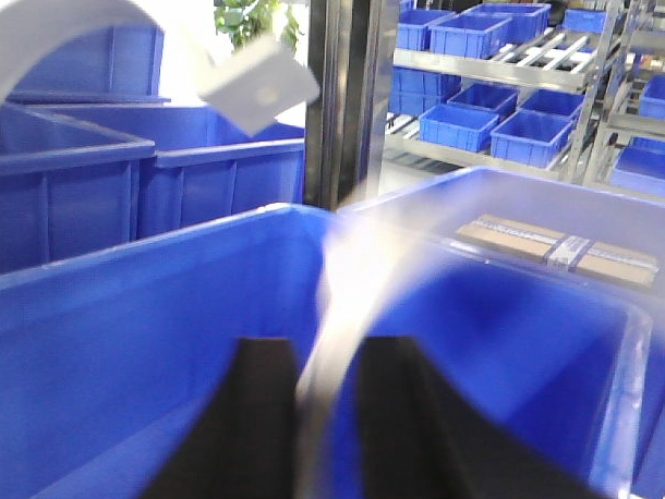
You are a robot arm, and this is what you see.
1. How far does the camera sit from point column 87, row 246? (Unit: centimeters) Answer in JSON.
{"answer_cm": 59.8}
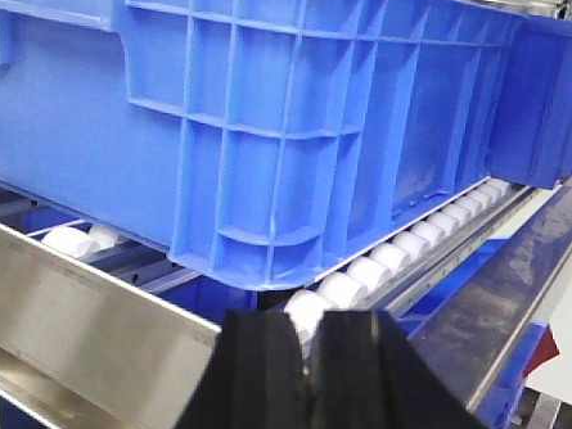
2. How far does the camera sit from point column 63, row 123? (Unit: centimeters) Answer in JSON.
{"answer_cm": 38.6}
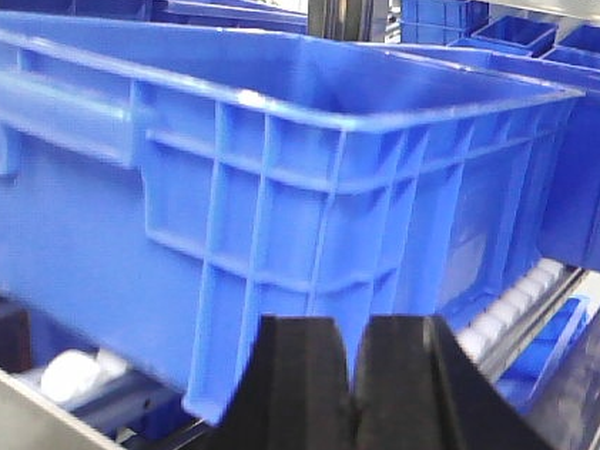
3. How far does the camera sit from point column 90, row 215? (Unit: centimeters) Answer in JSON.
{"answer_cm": 38.9}
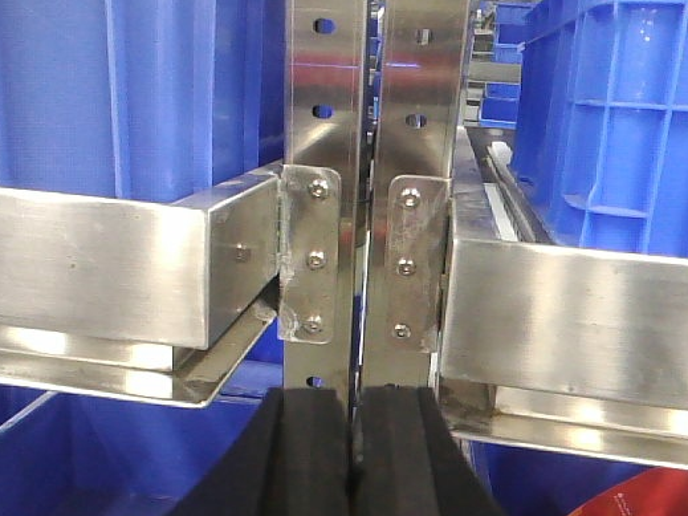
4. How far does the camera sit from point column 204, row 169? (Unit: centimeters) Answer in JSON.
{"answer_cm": 35.4}
